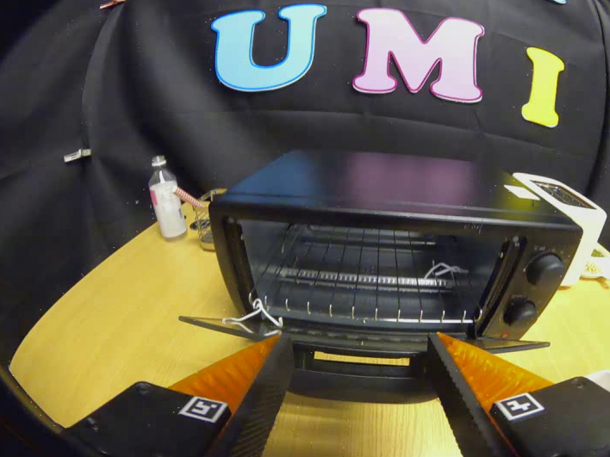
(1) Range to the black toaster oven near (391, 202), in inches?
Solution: It's 8.2 inches away.
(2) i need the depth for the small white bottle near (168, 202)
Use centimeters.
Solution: Somewhere near 50.9 centimeters.
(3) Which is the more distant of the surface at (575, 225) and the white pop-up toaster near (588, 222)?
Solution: the white pop-up toaster near (588, 222)
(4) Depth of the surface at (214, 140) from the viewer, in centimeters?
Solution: Depth: 73.7 centimeters.
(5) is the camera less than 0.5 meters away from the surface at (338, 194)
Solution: Yes
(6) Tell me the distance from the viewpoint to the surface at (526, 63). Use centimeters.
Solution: It's 49.1 centimeters away.
